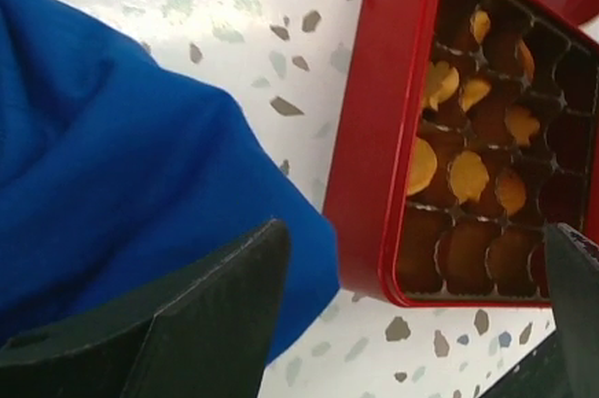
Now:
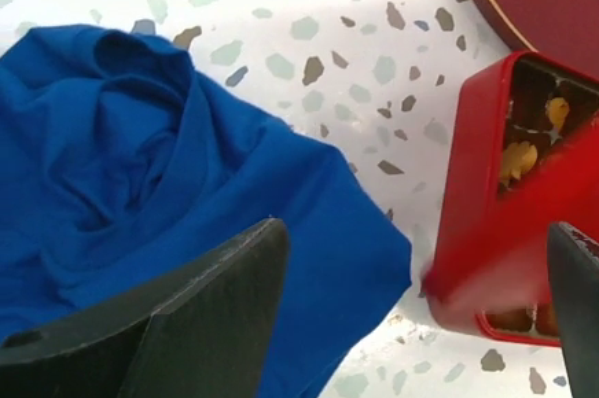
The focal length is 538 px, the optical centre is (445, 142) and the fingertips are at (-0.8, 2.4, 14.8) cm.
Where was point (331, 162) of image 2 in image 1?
[220, 114]
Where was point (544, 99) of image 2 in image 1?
[469, 12]
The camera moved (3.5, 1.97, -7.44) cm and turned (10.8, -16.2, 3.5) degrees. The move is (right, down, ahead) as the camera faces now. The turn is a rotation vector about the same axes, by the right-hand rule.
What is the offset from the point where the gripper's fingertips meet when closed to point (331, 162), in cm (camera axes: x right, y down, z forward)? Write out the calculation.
Match in image 1: (220, 114)
Lens distortion: small
With the camera's turn undone = (220, 114) rotated by (-10.8, 16.2, -3.5) degrees = (385, 223)
Disparity in y = 223 − 162 = 61 px
Pixels from centre = 223 − 142 = 81 px
Depth = (focal length × move down − pixels from centre × move ahead) / disparity = (538 × 1.97 − 81 × (-7.44)) / 61 = (1059.86 − (-602.64)) / 61 = 1662.5 / 61 = 27.3 cm
Right of the camera = (x − centre x) × depth / focal length = (331 − 445) × 27.3 / 538 = -5.8 cm
Down from the camera = (y − centre y) × depth / focal length = (162 − 142) × 27.3 / 538 = 1.0 cm
From the fingertips = (right, down, depth) − fingertips = (-5.8, 1.0, 27.3) − (-0.8, 2.4, 14.8) = (-5.0, -1.4, 12.5) cm
Between the fingers? no
